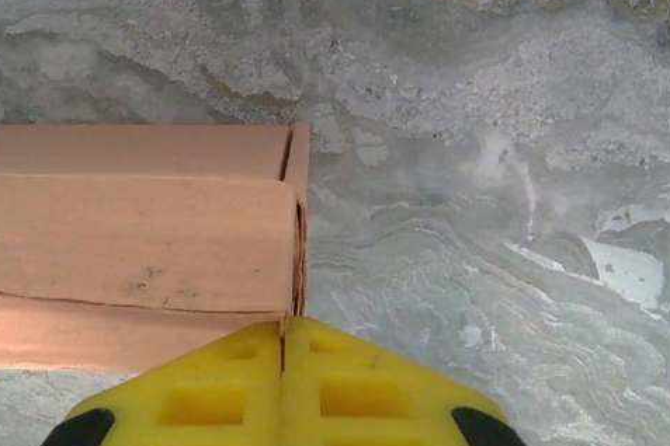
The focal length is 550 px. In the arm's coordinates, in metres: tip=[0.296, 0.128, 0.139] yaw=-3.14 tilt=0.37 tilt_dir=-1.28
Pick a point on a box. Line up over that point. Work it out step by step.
Box: pixel (65, 241)
Spot straight below the gripper: (289, 316)
Error right in the image ≈ -0.046 m
Error up in the image ≈ 0.014 m
Image right, in the arm's axes = (cos(yaw), sin(yaw)) = (cos(-3.14), sin(-3.14)) = (-1.000, -0.002)
Image up, in the arm's axes = (-sin(yaw), cos(yaw)) = (0.002, -1.000)
Move = error right * image right + error up * image up = -0.046 * (-1.000, -0.002) + 0.014 * (0.002, -1.000) = (0.046, -0.014) m
New position = tip + move = (0.296, 0.128) + (0.046, -0.014) = (0.342, 0.114) m
Length of the move = sqrt(0.046^2 + (-0.014)^2) = 0.048 m
Lined up before the move (within 0.02 m)? 0.048 >= 0.02, so no
